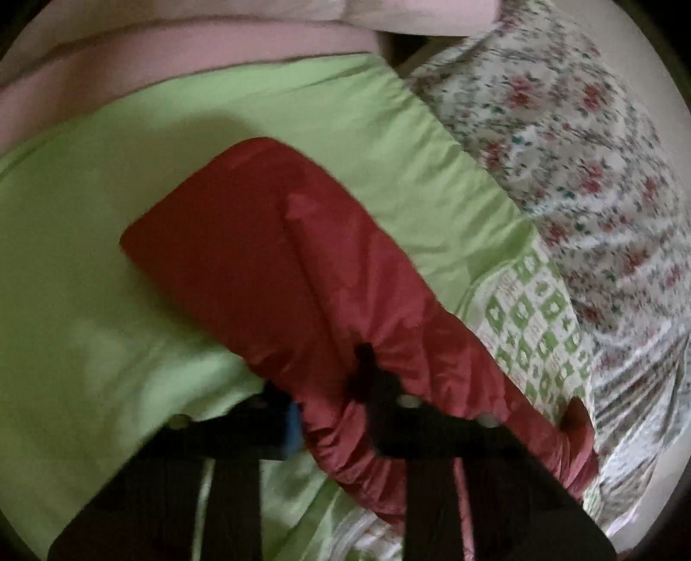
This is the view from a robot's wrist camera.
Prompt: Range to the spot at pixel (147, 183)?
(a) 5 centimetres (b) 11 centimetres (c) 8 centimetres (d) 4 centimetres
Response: b

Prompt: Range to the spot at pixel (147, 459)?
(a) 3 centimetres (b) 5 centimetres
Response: b

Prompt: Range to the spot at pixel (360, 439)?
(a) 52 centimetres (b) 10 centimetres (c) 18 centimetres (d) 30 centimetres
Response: b

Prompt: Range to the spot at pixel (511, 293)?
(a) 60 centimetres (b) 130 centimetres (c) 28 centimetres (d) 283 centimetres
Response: c

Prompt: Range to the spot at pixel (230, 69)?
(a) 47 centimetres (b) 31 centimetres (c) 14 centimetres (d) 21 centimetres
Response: c

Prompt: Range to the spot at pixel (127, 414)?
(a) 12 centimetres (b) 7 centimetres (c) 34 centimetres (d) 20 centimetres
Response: b

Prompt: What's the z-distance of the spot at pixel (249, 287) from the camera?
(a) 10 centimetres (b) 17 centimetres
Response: a

